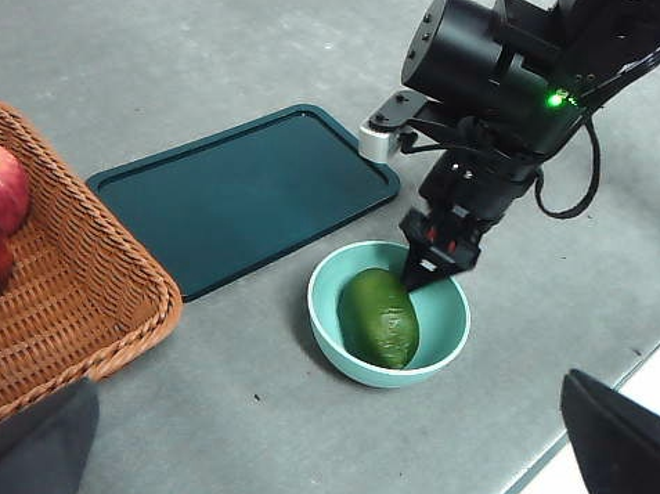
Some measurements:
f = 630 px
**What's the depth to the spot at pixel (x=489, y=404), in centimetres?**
48cm

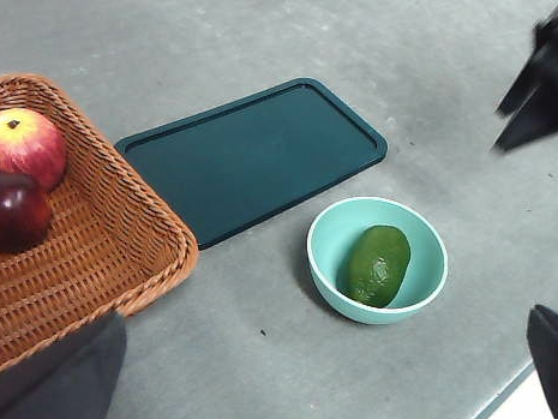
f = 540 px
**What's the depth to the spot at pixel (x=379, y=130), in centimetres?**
64cm

